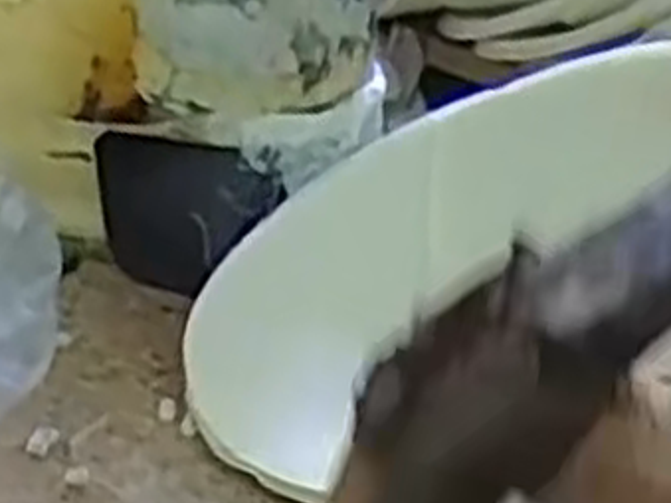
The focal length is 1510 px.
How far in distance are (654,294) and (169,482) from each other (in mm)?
299

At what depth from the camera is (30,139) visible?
0.550m

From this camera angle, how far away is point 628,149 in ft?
1.673

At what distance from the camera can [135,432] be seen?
479mm

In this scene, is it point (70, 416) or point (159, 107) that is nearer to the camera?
point (70, 416)

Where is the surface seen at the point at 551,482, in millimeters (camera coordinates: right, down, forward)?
(27, 30, 196)

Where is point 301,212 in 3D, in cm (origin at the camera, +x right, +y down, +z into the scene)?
(-1.1, -1.3, 49.9)

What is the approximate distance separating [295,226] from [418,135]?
52mm

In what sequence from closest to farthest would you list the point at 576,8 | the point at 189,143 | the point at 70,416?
the point at 70,416 < the point at 189,143 < the point at 576,8

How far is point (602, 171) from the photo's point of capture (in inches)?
20.20

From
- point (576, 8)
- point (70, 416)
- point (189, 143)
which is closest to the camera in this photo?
point (70, 416)

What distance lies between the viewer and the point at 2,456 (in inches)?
18.24

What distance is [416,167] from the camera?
1.669ft

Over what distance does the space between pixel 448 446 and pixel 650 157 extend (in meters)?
0.338

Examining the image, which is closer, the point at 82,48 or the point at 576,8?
the point at 82,48

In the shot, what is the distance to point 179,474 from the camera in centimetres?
46.3

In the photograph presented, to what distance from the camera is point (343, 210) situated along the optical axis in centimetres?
50.4

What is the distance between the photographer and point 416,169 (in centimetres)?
50.9

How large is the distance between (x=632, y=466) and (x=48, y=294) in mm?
326

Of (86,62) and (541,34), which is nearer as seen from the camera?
(86,62)

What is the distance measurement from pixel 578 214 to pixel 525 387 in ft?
1.107

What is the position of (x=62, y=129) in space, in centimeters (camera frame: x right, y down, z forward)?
(-9.9, -4.4, 54.3)

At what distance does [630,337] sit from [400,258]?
32.5cm
